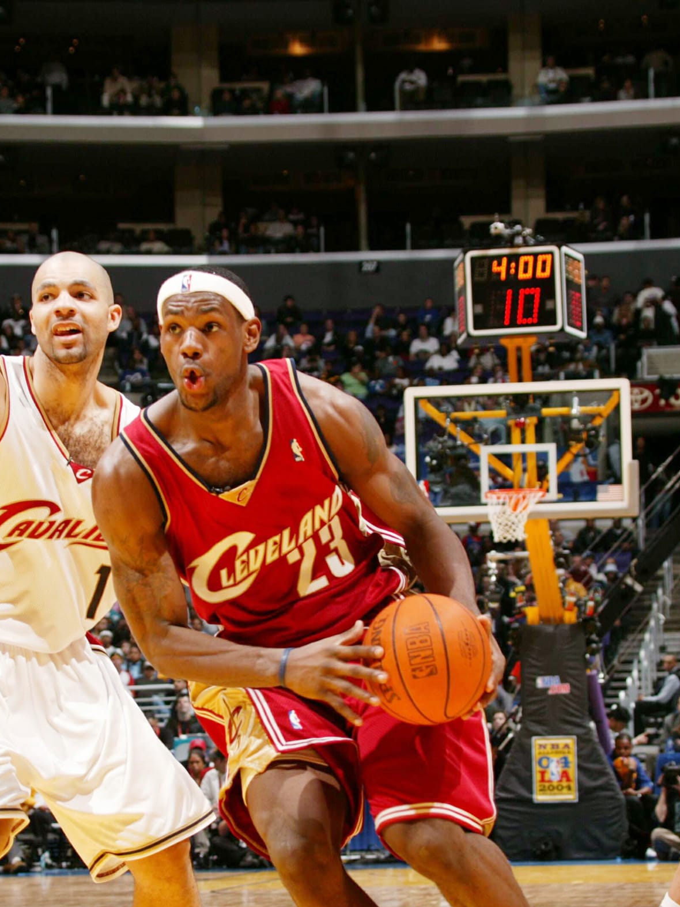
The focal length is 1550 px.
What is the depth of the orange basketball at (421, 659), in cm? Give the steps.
Edges: (428, 593), (428, 725)
Actual span ~ 28.9 cm
Span in the image = 725 - 593 = 132 px
Distance = focal length * actual span / span in the image = 1550 * 28.9 / 132 = 339.4 cm
